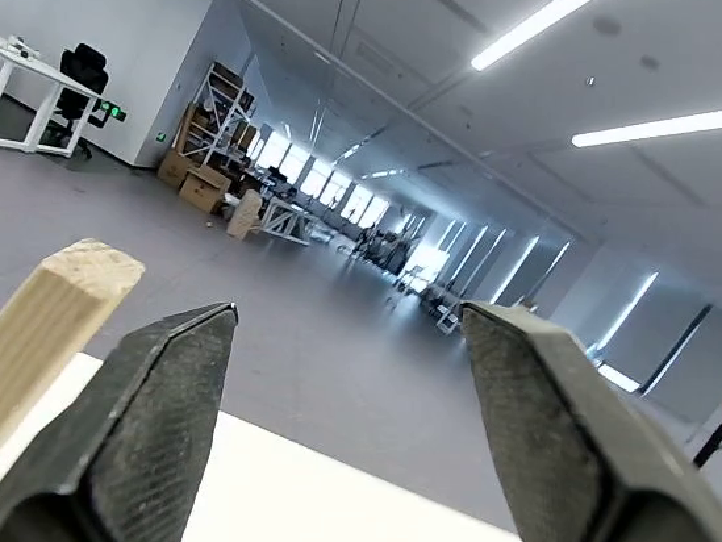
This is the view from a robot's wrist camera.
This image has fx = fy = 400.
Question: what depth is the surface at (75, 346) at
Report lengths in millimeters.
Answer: 117 millimetres

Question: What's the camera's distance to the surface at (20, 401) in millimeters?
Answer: 113 millimetres

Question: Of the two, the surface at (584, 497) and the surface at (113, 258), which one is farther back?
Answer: the surface at (113, 258)

